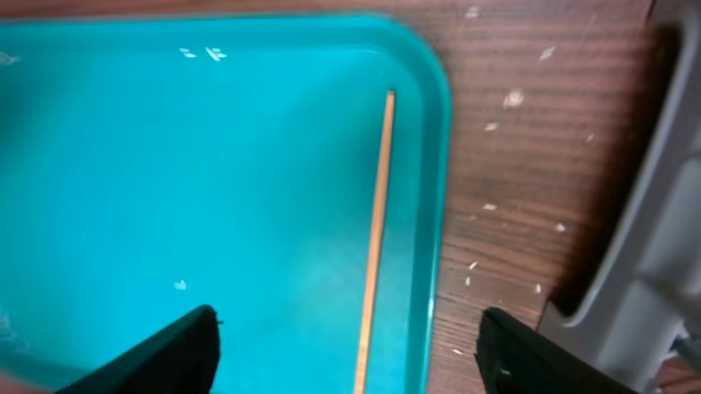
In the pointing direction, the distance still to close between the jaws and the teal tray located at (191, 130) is one hundred fifty millimetres.
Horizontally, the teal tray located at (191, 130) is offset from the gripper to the left.
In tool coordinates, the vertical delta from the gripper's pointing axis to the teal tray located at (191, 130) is fifteen millimetres up.
